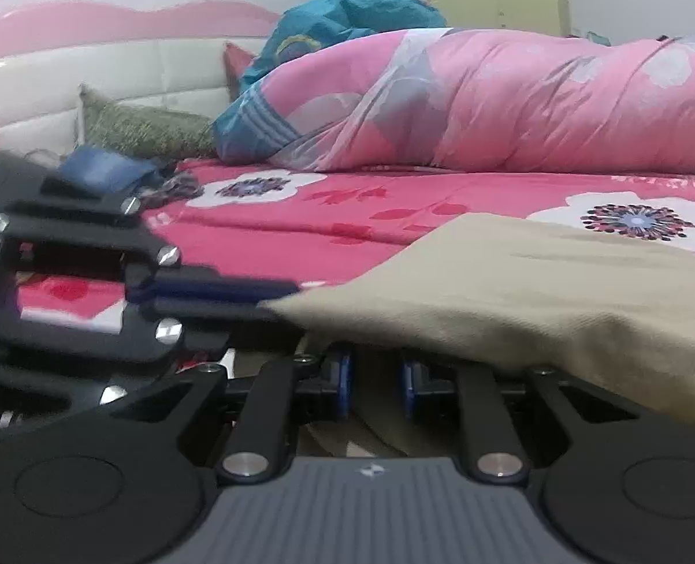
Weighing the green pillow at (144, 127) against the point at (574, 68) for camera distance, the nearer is the point at (574, 68).
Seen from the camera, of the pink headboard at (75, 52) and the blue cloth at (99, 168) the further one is the pink headboard.
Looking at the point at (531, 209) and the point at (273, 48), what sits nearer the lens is the point at (531, 209).
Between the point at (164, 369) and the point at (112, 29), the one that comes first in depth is the point at (164, 369).
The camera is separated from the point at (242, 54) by 137 cm.
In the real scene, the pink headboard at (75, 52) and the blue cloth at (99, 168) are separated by 61 cm, point to point.
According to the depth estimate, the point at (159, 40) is 117 cm from the camera.
